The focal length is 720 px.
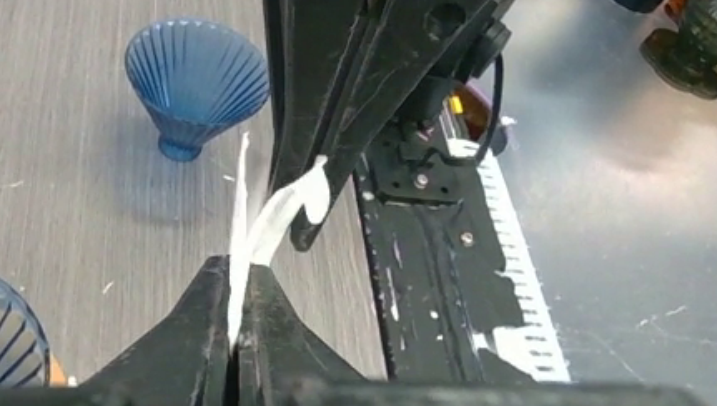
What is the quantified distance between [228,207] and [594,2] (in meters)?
0.535

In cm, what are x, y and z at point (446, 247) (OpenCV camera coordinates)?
(6.2, 3.2, 54.3)

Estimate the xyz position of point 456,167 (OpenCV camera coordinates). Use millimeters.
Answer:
(76, -29, 594)

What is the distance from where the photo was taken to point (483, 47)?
0.517 meters

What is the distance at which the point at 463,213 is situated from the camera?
56.8 centimetres

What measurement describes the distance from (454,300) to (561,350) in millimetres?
80

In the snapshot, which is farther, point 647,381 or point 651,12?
point 651,12

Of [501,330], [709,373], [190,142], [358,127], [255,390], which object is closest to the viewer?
[255,390]

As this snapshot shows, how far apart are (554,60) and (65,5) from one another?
1.528 feet

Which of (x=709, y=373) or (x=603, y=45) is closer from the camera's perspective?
(x=709, y=373)

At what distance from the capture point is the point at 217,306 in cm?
11.1

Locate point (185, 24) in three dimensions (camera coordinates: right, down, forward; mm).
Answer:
(-117, -121, 472)

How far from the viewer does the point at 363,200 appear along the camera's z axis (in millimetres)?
542

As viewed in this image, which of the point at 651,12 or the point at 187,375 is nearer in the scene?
the point at 187,375

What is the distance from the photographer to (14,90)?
483 mm

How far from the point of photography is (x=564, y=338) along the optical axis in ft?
1.739

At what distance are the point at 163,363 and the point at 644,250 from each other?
58.5 cm

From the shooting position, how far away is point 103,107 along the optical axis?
0.504 metres

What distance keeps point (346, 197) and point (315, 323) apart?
11.1cm

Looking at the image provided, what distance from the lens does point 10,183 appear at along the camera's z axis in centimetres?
43.9

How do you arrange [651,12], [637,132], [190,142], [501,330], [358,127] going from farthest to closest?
[651,12], [637,132], [501,330], [190,142], [358,127]

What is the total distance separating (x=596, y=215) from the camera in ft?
2.041

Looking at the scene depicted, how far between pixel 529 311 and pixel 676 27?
0.476 metres
